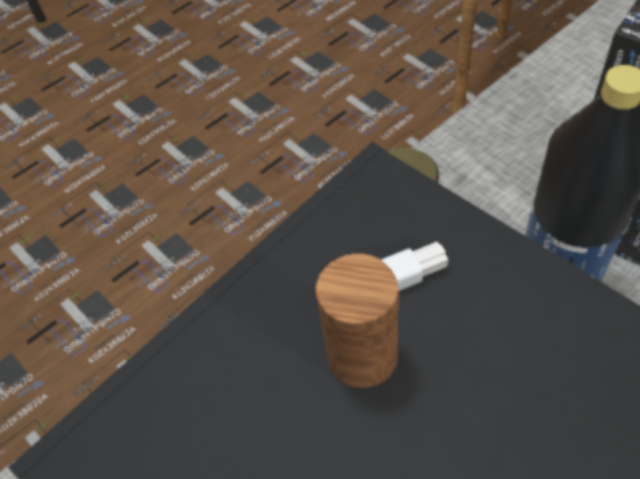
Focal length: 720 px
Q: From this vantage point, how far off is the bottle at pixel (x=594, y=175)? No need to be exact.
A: 572 millimeters
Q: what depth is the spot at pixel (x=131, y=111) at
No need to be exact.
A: 1901 millimeters
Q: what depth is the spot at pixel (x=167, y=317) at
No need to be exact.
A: 1528 millimeters
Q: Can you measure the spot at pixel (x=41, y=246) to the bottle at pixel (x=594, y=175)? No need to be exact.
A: 1386 millimeters
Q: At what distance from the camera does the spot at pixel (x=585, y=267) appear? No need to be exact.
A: 663 millimeters
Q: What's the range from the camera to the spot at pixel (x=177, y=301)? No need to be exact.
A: 1549 millimeters
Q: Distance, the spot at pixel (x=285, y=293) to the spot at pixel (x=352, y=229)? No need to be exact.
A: 52 millimeters
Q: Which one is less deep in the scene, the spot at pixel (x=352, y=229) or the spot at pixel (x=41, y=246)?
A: the spot at pixel (x=352, y=229)
